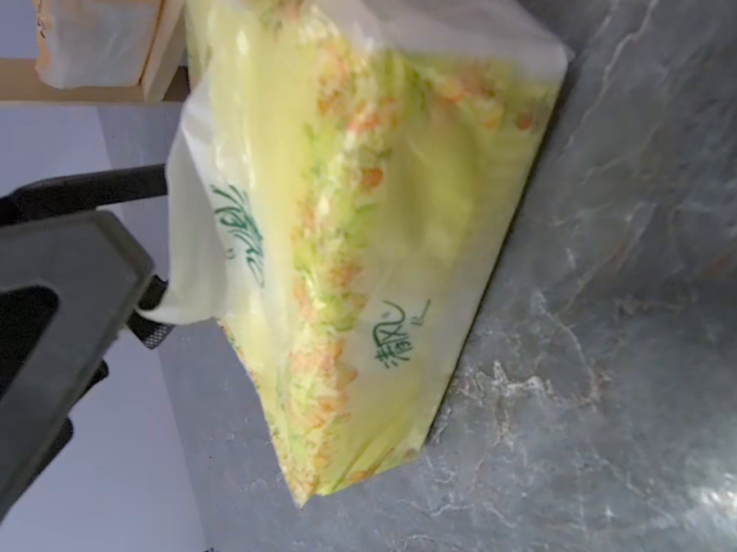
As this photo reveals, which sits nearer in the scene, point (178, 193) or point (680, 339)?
point (680, 339)

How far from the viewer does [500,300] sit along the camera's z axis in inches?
5.17

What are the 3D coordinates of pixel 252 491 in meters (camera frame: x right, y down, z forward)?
(-0.074, 0.137, 0.388)

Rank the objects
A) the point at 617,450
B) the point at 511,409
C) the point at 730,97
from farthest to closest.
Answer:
the point at 511,409 > the point at 617,450 > the point at 730,97

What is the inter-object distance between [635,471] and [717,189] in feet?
0.18

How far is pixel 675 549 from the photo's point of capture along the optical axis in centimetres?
9.6

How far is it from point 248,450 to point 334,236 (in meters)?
0.30

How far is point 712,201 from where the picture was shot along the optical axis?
8.1 cm

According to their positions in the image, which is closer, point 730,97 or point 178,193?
point 730,97

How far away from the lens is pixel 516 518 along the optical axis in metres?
0.14

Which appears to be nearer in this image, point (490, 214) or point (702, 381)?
point (702, 381)

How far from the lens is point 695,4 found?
80mm

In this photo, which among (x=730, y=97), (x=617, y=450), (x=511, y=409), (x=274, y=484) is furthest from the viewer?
(x=274, y=484)

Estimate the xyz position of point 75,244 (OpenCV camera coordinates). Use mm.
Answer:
(-51, -5, 114)

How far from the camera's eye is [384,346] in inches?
5.09

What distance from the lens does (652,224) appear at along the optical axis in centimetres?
9.1

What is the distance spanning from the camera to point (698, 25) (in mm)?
80

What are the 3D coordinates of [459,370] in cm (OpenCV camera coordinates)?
(2.6, 2.5, 15.1)

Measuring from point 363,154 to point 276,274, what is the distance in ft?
0.13

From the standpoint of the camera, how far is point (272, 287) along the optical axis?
0.432 ft

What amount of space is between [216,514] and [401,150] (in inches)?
20.06

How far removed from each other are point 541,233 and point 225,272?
0.08 m

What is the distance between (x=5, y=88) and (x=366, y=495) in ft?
0.81
